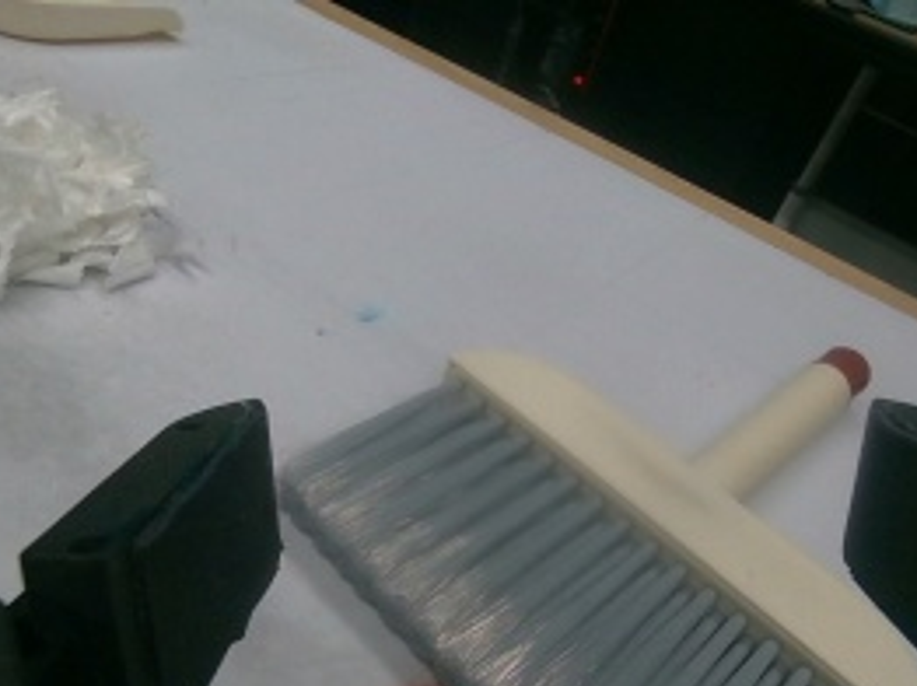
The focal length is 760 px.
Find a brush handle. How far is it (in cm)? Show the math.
Position in the image: (775, 428)
Opposite edges: (768, 399), (803, 443)
Apparent size = √((803 - 768)² + (443 - 399)²) = 56 px
Actual size ≈ 2.2 cm
Depth = focal length × actual size / apparent size = 760 × 2.2 / 56 = 29.9 cm
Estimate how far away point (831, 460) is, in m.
0.301
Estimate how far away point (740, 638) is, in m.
0.202
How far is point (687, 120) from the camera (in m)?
1.698
